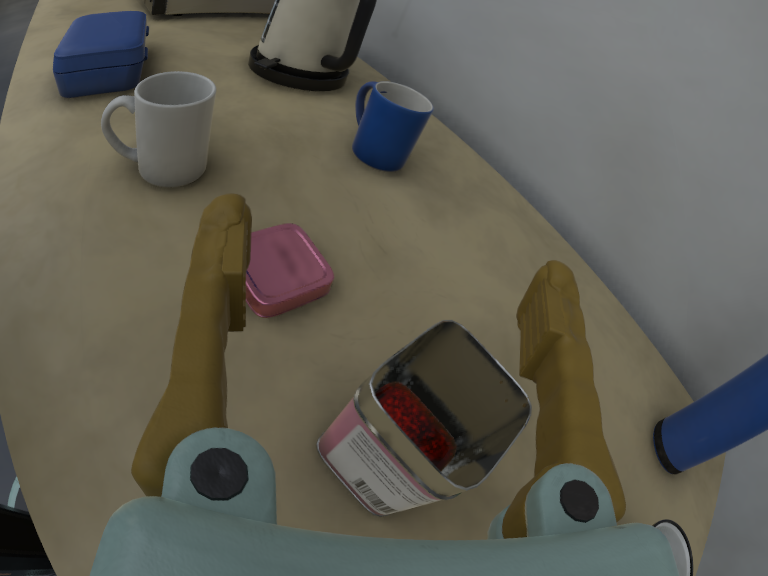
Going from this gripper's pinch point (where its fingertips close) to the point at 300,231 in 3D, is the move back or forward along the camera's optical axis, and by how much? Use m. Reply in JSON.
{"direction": "forward", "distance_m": 0.207}

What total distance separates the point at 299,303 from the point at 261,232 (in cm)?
7.3

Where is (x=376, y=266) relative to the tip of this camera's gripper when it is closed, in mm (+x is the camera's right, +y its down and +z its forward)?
(-11, -11, 240)

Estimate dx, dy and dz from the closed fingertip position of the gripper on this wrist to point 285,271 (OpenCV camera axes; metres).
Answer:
(-0.085, -0.003, 0.175)

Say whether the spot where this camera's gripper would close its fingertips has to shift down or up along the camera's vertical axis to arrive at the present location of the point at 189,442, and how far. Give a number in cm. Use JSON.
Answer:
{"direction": "down", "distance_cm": 3.5}

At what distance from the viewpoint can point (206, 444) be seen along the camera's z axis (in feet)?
0.18

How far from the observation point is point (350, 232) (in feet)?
1.28

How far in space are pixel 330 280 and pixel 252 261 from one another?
0.220ft

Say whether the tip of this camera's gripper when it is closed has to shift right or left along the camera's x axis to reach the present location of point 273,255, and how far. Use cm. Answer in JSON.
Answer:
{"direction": "left", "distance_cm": 9.7}

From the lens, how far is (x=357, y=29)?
0.46 m

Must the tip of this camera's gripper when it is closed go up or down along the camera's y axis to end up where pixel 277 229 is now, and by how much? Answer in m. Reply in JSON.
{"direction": "up", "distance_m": 0.042}

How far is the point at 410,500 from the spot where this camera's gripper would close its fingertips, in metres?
0.13

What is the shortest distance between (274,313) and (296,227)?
88 mm

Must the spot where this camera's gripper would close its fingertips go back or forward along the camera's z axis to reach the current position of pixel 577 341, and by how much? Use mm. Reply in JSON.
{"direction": "back", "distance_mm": 32}

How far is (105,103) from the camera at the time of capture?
1.256 ft

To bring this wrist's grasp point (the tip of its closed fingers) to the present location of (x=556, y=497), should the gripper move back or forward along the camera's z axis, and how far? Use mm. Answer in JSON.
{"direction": "back", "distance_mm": 76}

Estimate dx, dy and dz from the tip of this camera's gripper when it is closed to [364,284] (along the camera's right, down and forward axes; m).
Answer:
(-0.022, 0.007, 0.221)

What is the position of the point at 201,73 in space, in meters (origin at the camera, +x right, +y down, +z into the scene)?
(-0.288, -0.338, 0.498)

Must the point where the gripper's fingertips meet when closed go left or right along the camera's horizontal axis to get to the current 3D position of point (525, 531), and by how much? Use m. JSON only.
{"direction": "right", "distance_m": 0.023}

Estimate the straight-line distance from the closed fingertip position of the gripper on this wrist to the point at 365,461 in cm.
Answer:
12.3
